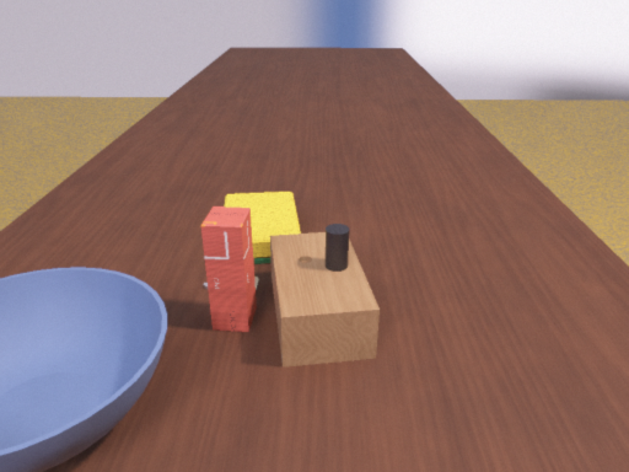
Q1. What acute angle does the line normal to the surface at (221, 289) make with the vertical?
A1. 90 deg.

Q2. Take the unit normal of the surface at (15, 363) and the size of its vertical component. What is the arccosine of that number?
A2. 38 deg.

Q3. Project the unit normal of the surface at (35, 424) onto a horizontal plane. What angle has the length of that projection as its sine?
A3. 0 deg.

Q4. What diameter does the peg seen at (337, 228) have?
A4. 1.7 centimeters.

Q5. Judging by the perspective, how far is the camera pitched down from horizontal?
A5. 28 deg.

